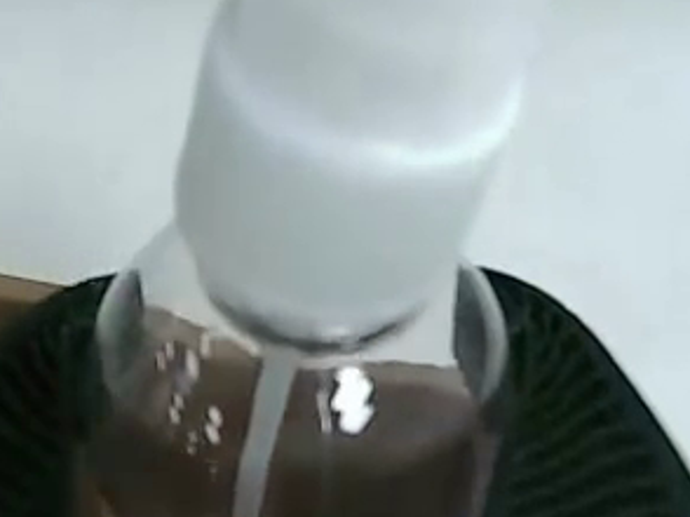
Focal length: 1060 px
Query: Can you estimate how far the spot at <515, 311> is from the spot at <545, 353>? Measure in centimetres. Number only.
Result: 0.8
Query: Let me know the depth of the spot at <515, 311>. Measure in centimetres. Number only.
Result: 12.2
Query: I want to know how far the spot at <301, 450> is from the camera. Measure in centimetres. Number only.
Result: 10.8
